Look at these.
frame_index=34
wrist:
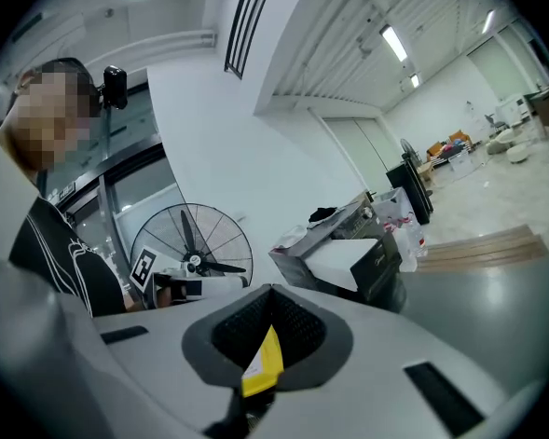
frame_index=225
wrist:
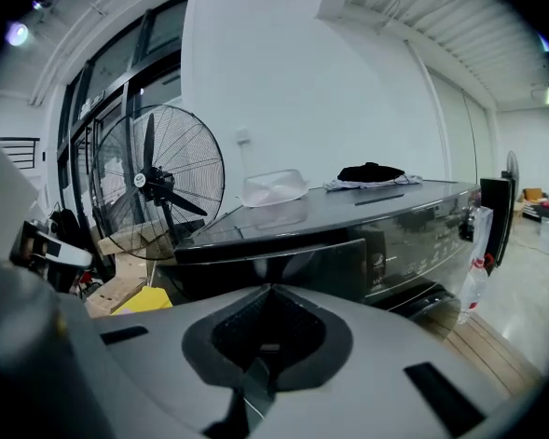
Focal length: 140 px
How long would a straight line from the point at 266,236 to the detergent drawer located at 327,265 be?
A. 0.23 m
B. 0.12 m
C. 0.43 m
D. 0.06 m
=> D. 0.06 m
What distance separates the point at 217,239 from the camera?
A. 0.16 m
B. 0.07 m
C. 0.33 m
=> A. 0.16 m
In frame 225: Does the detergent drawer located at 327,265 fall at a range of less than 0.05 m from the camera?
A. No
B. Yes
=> A. No
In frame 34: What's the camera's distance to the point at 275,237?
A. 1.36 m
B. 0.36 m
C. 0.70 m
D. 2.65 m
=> A. 1.36 m
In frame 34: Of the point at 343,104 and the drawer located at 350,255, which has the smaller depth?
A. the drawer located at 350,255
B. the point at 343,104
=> A. the drawer located at 350,255
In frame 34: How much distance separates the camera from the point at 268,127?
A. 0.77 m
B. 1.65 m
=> B. 1.65 m
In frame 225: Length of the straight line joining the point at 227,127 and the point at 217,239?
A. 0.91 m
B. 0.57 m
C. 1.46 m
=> A. 0.91 m
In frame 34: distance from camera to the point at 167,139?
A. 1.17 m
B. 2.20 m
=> A. 1.17 m
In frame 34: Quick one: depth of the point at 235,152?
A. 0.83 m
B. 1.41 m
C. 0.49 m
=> B. 1.41 m
